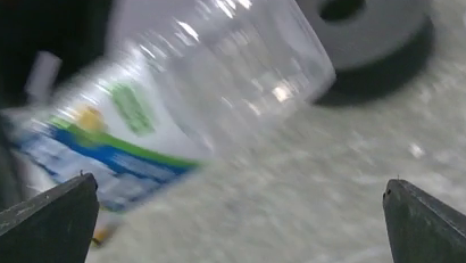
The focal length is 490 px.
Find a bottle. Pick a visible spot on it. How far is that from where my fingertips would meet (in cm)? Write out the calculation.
Where the fingertips would meet: at (238, 188), depth ≈ 14.9 cm
Bottle: at (210, 77), depth ≈ 22.2 cm
Forward = object depth - fingertip depth = 22.2 - 14.9 = 7.3 cm
Right of the fingertips ≈ -1.5 cm
Down from the fingertips ≈ -4.0 cm
Distance = √(forward² + right² + down²) = √(7.3² + (-1.5)² + (-4.0)²) = 8.5 cm
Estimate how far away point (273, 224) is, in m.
0.505
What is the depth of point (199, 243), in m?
0.521
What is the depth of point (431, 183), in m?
0.475
